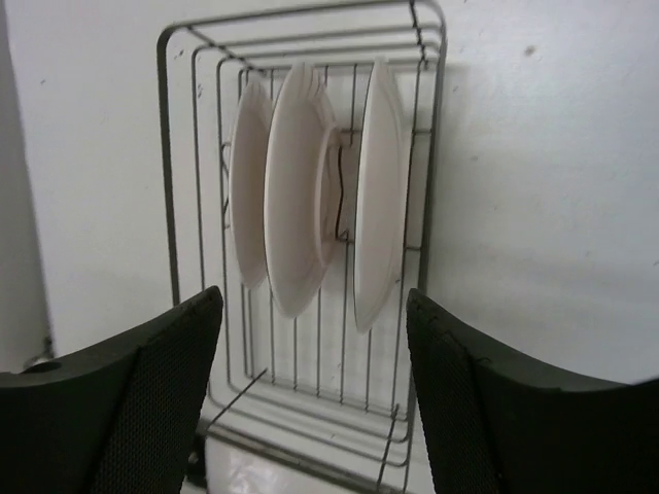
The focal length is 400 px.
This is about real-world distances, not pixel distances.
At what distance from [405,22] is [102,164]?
1.474ft

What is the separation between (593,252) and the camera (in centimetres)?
34.8

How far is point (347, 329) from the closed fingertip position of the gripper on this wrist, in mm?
324

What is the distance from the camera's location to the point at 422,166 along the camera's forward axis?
0.391 meters

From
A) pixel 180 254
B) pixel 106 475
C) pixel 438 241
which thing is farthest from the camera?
pixel 180 254

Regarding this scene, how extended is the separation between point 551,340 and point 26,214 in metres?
0.800

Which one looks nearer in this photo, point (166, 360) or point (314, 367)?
point (166, 360)

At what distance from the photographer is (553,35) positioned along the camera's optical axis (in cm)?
32.7

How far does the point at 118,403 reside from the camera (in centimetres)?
7.7

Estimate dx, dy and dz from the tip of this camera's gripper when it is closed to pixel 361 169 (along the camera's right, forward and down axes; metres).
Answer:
(0.024, 0.069, -0.062)

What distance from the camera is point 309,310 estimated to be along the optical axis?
1.572 ft

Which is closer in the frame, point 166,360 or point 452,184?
point 166,360

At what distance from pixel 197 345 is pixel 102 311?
61.5 cm

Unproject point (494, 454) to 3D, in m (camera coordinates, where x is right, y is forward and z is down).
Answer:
(0.029, 0.070, 0.035)

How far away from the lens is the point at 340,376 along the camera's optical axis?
48.2 centimetres

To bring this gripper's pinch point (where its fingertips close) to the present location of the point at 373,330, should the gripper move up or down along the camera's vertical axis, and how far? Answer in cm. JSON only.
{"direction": "down", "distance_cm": 7.0}

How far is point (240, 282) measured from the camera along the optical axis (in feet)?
1.684

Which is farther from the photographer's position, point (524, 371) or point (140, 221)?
point (140, 221)

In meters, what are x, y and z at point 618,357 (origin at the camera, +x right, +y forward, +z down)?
(0.258, 0.357, 0.094)

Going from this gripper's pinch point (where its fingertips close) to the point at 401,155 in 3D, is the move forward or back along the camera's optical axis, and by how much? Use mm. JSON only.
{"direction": "forward", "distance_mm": 101}

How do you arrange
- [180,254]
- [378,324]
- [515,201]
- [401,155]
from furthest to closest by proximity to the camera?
[180,254] → [378,324] → [515,201] → [401,155]

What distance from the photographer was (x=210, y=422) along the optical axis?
22.80 inches

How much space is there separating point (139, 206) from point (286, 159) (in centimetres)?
38.6

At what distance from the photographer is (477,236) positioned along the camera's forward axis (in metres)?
0.384

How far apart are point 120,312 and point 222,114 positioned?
35.7cm

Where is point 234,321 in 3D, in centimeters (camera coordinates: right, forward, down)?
(-12.6, 53.1, 9.0)

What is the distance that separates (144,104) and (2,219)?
376 millimetres
